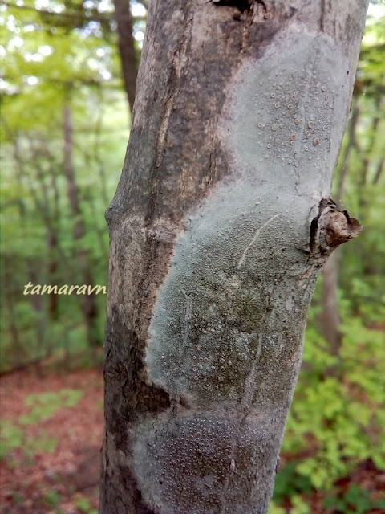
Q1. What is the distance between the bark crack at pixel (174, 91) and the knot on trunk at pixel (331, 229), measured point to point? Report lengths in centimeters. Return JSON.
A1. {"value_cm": 8}

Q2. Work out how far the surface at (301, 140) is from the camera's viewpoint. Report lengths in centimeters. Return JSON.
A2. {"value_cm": 20}

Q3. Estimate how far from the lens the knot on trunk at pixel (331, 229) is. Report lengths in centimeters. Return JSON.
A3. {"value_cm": 20}

